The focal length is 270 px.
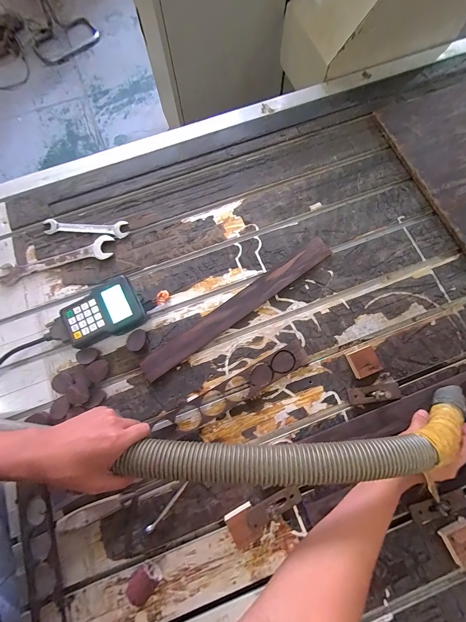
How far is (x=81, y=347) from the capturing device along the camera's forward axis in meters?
0.536

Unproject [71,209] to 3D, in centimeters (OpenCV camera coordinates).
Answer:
(-38.0, -24.0, 63.3)

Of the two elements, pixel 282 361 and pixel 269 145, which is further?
pixel 269 145

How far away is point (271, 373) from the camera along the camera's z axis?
0.518 metres

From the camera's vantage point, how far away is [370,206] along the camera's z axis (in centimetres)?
61.8

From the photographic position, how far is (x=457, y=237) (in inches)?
22.92

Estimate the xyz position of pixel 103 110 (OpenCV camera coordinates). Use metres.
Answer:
(-0.839, -1.291, 1.735)

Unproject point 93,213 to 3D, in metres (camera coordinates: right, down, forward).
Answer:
(-0.325, -0.227, 0.627)

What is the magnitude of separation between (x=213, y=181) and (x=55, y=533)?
761mm

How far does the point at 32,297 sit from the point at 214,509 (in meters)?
0.564

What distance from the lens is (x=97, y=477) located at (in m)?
0.306

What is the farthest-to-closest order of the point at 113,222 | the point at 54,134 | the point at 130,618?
1. the point at 54,134
2. the point at 113,222
3. the point at 130,618

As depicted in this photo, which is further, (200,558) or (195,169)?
(195,169)

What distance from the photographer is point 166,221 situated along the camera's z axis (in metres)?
0.625

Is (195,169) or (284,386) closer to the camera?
(284,386)

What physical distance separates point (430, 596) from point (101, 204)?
0.967 meters

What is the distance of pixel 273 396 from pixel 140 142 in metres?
0.686

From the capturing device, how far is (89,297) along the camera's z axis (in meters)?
0.539

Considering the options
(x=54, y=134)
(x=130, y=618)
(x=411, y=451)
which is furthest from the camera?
(x=54, y=134)

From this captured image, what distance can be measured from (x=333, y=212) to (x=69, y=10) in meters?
2.450

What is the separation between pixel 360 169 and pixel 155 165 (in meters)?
0.500

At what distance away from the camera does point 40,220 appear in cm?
62.2

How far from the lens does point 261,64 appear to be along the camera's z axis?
49.98 inches
